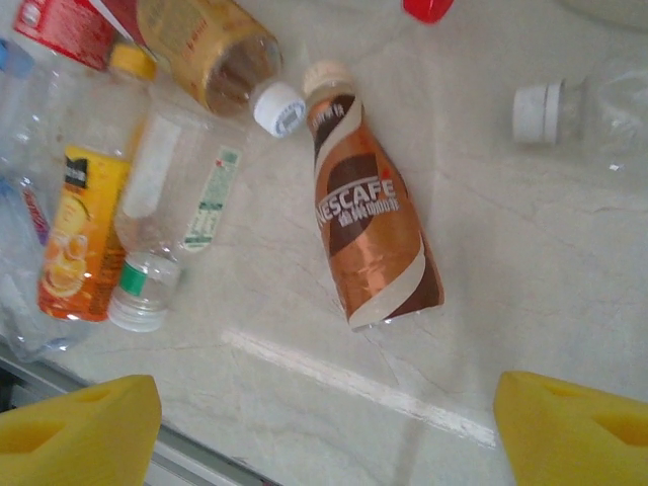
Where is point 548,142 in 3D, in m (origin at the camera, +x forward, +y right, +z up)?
(0.210, 0.122, 0.054)

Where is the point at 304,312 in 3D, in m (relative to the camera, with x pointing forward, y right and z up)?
(0.283, -0.011, -0.048)

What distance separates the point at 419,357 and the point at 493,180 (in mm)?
120

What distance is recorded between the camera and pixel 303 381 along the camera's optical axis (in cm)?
28.4

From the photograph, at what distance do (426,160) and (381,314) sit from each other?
110mm

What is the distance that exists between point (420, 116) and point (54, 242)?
0.881 ft

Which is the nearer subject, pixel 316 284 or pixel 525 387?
pixel 525 387

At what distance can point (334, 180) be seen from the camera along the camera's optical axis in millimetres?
219

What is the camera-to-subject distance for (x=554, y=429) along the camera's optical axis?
0.07 meters

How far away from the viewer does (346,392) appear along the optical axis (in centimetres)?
27.3

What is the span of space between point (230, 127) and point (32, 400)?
330 millimetres

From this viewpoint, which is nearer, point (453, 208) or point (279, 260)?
point (453, 208)

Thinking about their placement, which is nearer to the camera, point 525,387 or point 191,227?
point 525,387

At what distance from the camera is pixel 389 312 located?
0.20 m

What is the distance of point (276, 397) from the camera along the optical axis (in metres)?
0.29

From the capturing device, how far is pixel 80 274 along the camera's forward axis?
282 millimetres

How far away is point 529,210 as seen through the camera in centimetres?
23.4

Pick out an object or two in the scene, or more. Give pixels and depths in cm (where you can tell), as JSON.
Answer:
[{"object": "clear green-capped bottle", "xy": [162, 238]}, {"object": "orange juice bottle", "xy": [81, 233], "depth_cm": 28.0}, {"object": "brown-labelled plastic bottle", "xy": [370, 238], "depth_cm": 20.5}, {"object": "amber bottle", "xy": [208, 46], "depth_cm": 23.4}]
